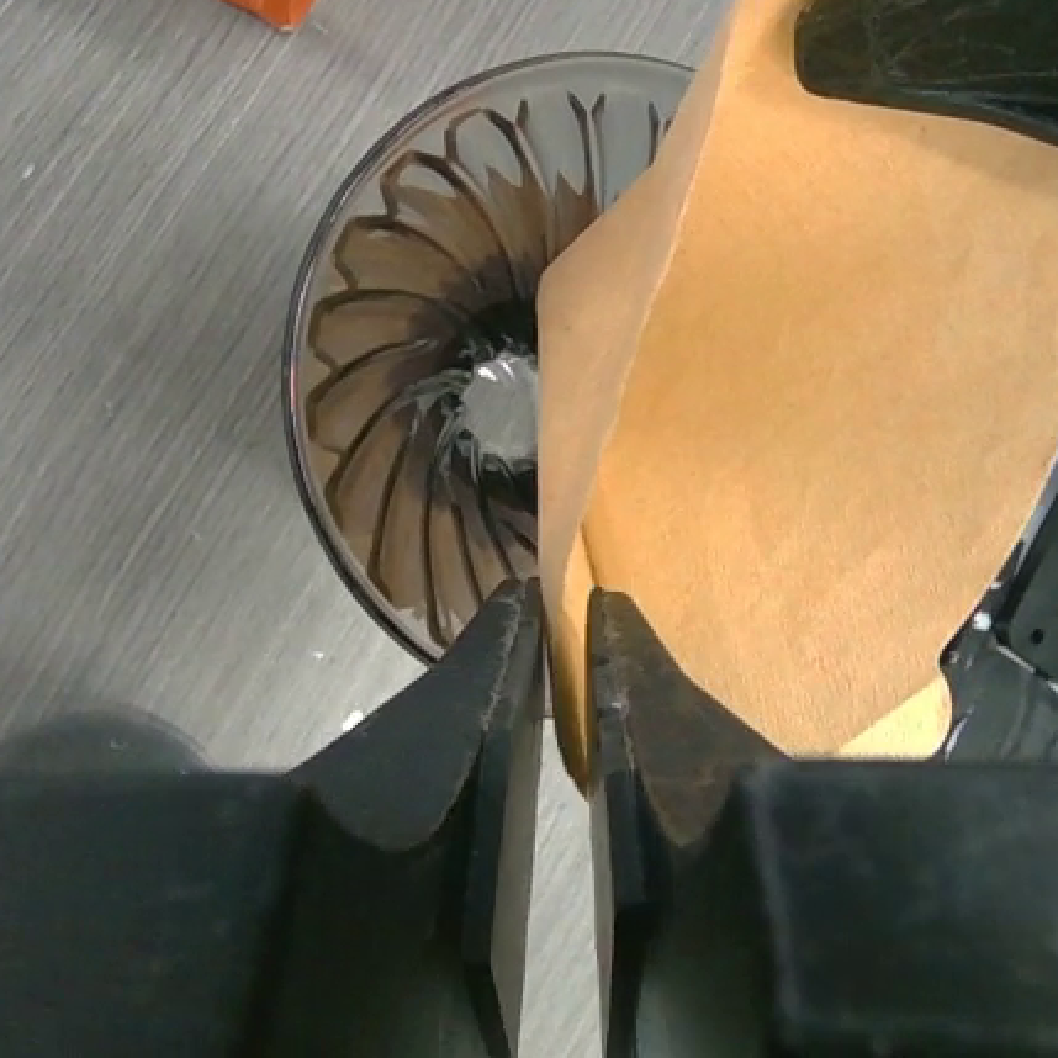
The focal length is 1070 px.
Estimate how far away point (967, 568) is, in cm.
17.3
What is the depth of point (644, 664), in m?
0.108
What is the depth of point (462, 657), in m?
0.111
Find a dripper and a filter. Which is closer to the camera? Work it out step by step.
Dripper: at (398, 393), depth ~ 19.6 cm
Filter: at (839, 368), depth ~ 16.5 cm
Comparison: 16.5 < 19.6
Answer: filter
